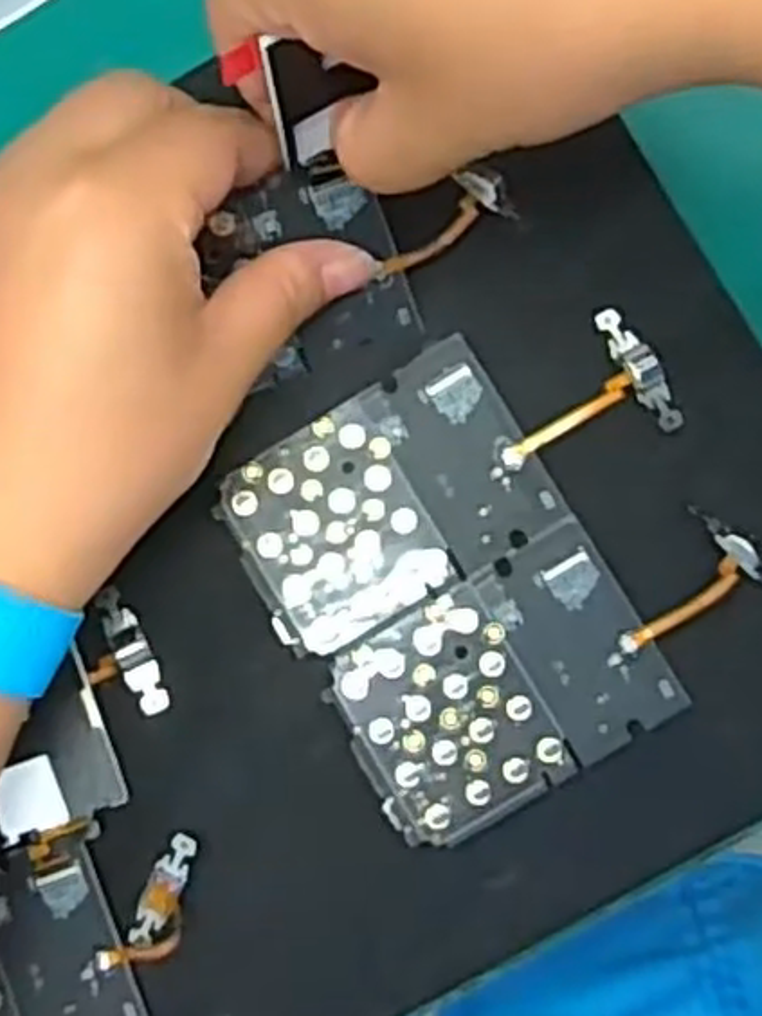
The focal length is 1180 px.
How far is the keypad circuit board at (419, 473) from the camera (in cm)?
30.8
